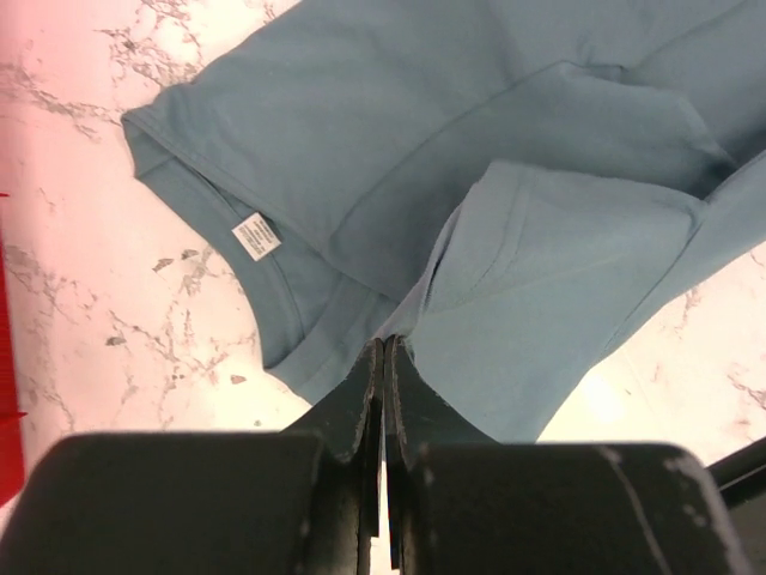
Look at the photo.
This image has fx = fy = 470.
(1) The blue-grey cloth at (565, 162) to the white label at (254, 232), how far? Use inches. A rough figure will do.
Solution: 8 inches
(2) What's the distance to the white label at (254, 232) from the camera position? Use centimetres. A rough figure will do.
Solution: 31 centimetres
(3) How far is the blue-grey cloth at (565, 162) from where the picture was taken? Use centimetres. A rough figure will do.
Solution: 30 centimetres
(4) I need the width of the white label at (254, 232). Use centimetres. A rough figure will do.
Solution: 2 centimetres
